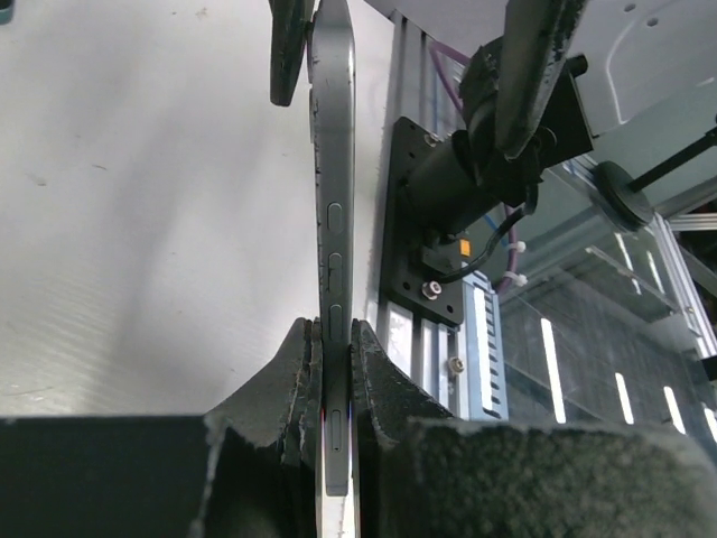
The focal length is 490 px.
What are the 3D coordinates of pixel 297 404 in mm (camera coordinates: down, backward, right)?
(24, -85, -11)

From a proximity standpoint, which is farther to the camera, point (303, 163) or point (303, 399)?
point (303, 163)

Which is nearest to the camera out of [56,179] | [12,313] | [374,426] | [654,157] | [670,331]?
[374,426]

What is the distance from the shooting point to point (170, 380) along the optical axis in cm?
21.0

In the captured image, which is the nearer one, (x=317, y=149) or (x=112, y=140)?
(x=317, y=149)

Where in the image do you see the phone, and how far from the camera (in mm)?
(334, 168), 99 mm

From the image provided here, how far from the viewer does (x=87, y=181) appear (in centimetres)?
23.2

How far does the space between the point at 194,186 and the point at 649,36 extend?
0.257m

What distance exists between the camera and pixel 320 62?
0.287 ft

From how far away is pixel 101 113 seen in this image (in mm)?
256

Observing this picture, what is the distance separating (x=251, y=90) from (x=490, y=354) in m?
0.255

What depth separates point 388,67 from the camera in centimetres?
48.0

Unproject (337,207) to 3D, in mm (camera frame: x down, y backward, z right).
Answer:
(-13, -103, -4)

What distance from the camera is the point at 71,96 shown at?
249 mm

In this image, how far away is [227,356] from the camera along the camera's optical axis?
0.758ft

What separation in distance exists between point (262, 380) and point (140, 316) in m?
0.142

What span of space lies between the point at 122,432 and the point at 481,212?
0.339 meters

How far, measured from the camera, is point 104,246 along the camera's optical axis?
22.1 cm
